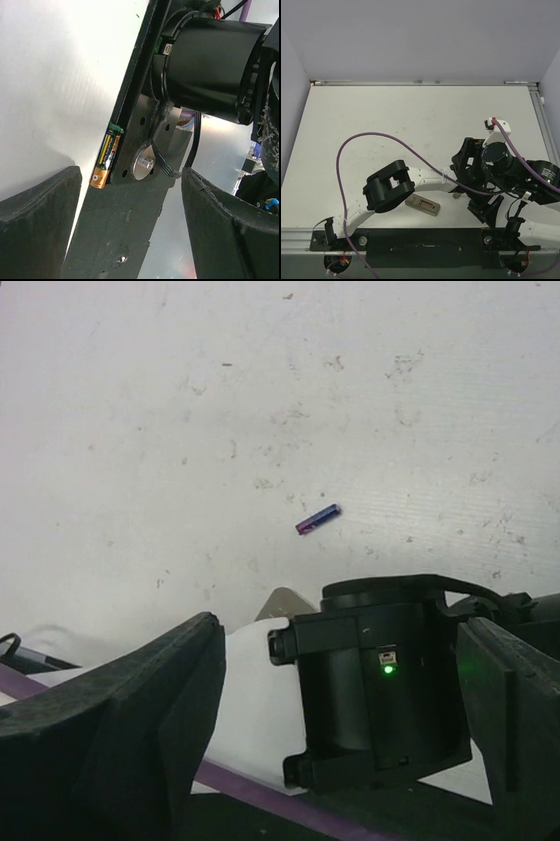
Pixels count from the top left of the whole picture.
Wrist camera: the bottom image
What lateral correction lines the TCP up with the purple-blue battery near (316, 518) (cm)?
2.7 cm to the left
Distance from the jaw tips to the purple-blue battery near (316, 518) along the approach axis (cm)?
around 24.4 cm
